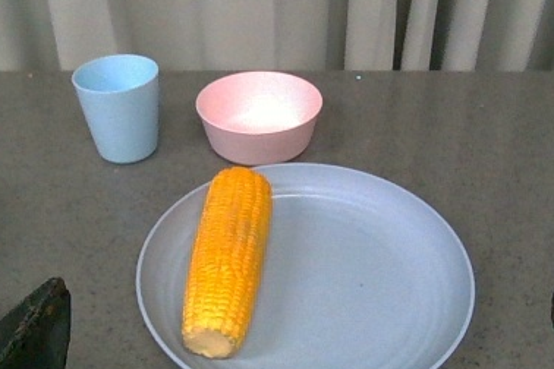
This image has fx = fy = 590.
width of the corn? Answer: 4.8 cm
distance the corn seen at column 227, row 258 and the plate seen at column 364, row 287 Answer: It comes to 10.3 cm.
